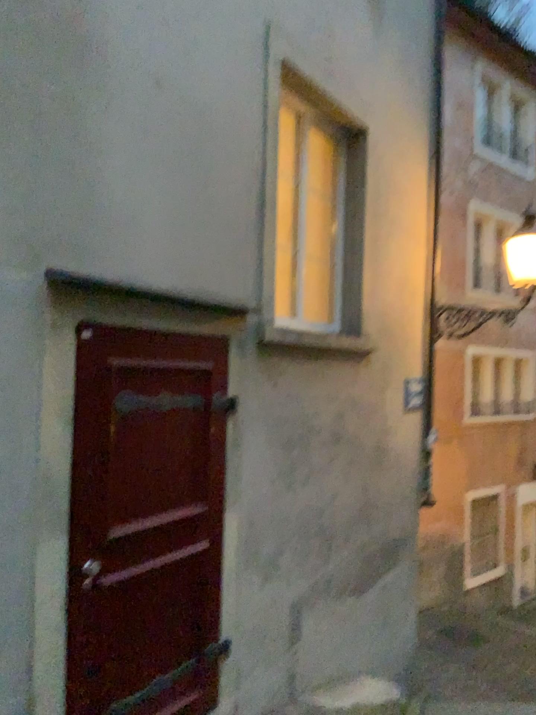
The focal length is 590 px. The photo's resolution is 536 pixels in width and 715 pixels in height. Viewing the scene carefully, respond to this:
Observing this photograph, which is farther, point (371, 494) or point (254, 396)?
point (371, 494)

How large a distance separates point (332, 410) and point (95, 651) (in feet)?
7.29

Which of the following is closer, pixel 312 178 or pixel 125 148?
pixel 125 148

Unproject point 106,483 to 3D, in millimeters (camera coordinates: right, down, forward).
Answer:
(-687, 570, 2539)

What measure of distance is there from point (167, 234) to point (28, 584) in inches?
62.8

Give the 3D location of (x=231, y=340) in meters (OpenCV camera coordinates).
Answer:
(-0.20, -0.05, 3.35)

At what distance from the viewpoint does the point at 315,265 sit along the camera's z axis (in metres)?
4.61

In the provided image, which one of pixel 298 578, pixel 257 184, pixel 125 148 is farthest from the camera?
pixel 298 578

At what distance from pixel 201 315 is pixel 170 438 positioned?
63 cm

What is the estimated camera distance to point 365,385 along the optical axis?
4.52 metres

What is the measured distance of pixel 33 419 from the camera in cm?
223

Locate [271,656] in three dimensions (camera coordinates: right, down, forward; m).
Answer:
(0.02, 1.80, 3.49)

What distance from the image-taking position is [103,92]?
2.49m

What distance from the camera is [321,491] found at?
4.08 meters

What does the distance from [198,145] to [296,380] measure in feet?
5.25

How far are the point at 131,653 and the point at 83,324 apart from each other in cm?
149

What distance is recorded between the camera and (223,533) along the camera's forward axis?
10.7 feet

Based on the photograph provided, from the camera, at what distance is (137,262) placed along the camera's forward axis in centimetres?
264

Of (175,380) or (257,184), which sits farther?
(257,184)

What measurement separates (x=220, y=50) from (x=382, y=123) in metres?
1.77

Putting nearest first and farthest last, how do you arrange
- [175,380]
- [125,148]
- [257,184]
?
1. [125,148]
2. [175,380]
3. [257,184]

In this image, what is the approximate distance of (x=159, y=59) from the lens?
2.78 m

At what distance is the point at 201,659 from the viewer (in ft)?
9.70
